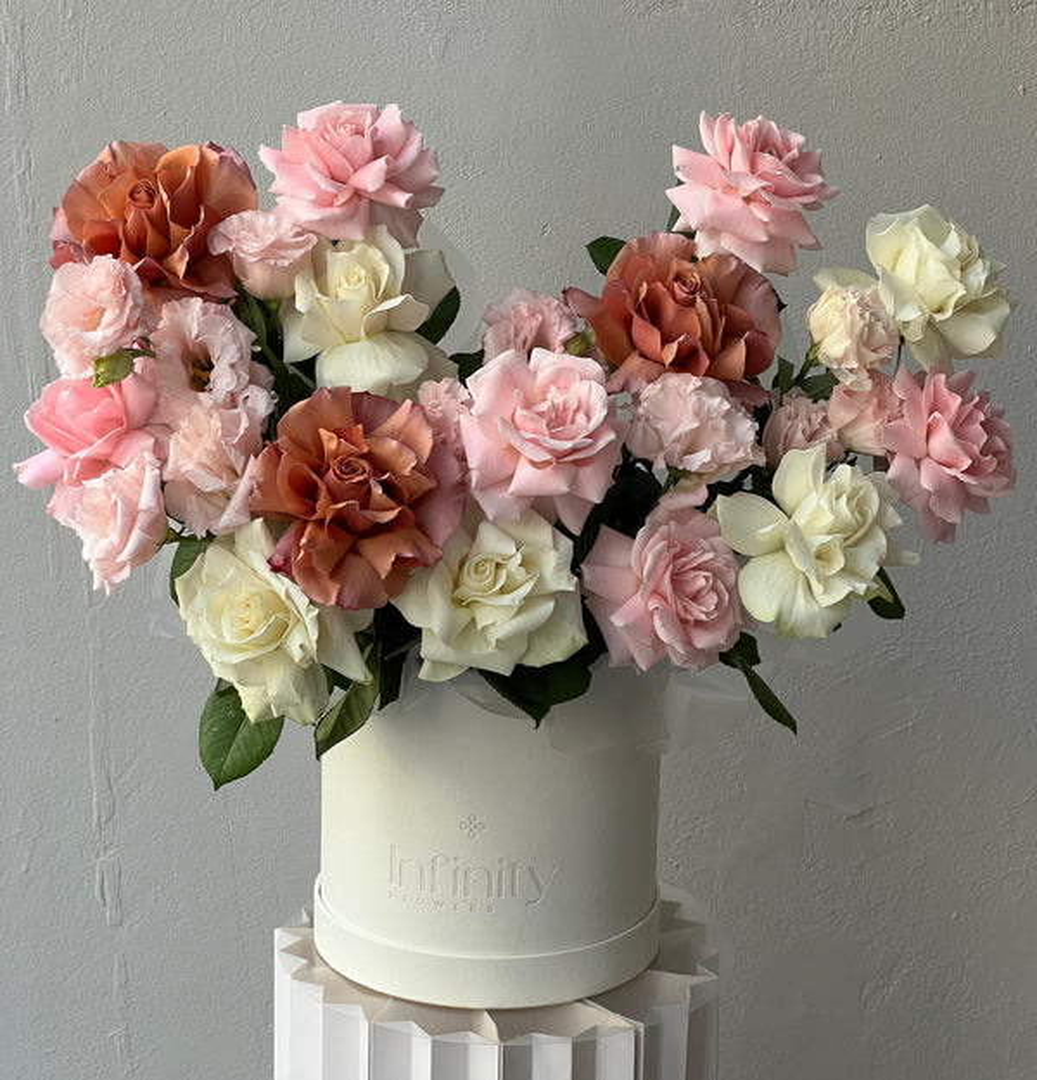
In this image, the depth of the white ranunculus-like bloom @ (267, 629) is roughly 1.11 meters.
The flower arrangement @ (507, 434) is at a depth of 1.10 meters.
The scene depth at the spot at pixel (984, 159) is 1.59 meters.
The distance from the camera to the spot at pixel (661, 168) minus the distance to the white cylindrical flower box @ (491, 847) comes out to 0.37 meters.
Of the spot at pixel (11, 125) and the copper-colored rose @ (356, 496), the shallower in depth is the copper-colored rose @ (356, 496).
Measured from the camera, the spot at pixel (706, 232) is 1.20 meters away.
The estimated distance from the copper-colored rose @ (356, 496) to the white cylindrical flower box @ (491, 847) is 0.23 meters.
